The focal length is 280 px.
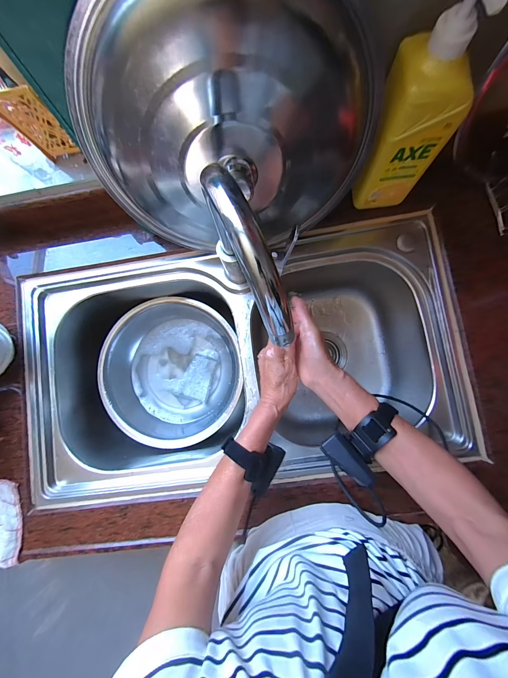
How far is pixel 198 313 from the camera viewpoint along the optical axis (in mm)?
657

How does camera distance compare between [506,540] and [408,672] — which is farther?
[506,540]

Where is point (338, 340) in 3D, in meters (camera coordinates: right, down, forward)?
(0.203, 0.003, 0.673)

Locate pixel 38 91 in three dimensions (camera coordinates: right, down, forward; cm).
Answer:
(-21.9, -25.2, 28.3)

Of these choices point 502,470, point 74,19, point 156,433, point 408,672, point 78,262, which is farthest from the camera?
point 156,433

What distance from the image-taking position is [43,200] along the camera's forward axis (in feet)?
1.547

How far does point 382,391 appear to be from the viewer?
0.627m

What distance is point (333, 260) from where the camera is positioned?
52.2 cm

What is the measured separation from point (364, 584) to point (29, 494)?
0.562 meters

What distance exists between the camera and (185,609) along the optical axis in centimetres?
26.0

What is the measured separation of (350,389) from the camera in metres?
0.361

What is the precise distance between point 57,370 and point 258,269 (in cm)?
54.3

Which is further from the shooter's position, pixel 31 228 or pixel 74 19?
pixel 31 228

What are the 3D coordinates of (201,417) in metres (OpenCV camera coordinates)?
(-0.127, 0.189, 0.674)

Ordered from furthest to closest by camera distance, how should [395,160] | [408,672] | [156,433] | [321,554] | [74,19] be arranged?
[156,433] > [395,160] > [321,554] > [74,19] > [408,672]

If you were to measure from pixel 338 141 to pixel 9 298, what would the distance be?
0.625 metres

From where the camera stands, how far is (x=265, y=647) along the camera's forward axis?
206 mm

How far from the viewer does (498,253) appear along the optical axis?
1.502ft

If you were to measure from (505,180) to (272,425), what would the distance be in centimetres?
52.9

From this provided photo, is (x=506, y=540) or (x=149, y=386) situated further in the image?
(x=149, y=386)

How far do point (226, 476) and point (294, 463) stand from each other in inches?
7.13

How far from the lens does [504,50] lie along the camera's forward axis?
0.927ft

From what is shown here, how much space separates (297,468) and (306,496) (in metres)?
0.043
